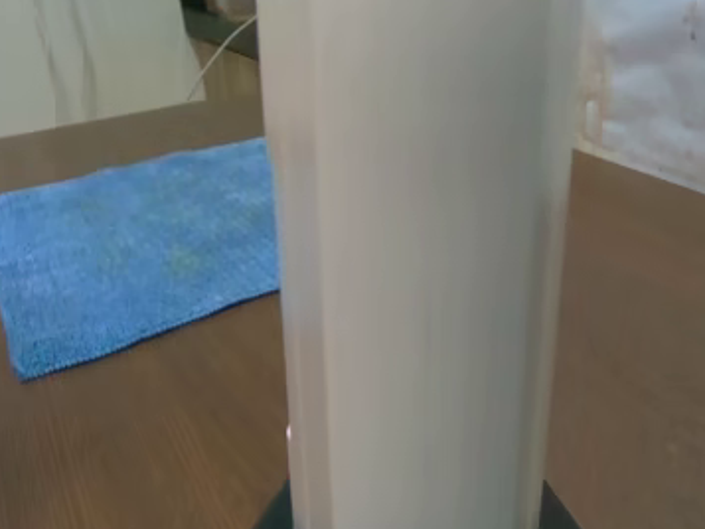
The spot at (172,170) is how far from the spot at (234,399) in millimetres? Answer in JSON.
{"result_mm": 340}
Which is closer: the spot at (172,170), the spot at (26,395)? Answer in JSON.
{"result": "spot at (26,395)"}
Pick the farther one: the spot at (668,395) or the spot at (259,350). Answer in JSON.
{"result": "spot at (259,350)"}
